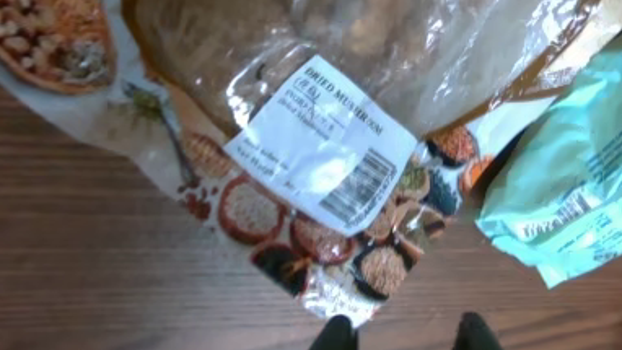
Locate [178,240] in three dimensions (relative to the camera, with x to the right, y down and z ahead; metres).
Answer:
(-0.047, 0.024, 0.204)

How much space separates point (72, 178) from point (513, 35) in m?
0.151

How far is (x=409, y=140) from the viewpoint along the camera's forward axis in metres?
0.159

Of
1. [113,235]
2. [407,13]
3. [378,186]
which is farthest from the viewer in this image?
[113,235]

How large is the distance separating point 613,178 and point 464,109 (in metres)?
0.059

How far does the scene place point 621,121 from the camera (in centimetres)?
16.1

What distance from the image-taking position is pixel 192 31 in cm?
14.4

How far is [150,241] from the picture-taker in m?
0.204

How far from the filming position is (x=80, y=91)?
0.492 feet

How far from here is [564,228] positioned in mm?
174

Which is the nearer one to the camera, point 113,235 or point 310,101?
point 310,101

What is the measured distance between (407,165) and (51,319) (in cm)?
14.8

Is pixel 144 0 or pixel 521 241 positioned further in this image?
pixel 521 241

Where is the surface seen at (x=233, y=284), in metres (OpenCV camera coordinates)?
(-0.029, 0.042, 0.215)

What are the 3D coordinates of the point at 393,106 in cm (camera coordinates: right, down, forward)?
(2.4, -2.0, 15.3)

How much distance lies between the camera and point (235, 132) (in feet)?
0.508

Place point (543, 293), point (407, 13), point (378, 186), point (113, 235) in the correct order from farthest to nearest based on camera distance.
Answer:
point (543, 293) > point (113, 235) > point (378, 186) > point (407, 13)

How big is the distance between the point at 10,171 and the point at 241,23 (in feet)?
0.324

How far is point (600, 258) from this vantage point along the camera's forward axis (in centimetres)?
19.5

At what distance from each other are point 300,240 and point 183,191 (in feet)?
0.129

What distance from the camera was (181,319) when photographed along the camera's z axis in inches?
8.69

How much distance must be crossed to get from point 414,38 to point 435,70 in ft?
0.039

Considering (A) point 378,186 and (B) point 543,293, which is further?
(B) point 543,293
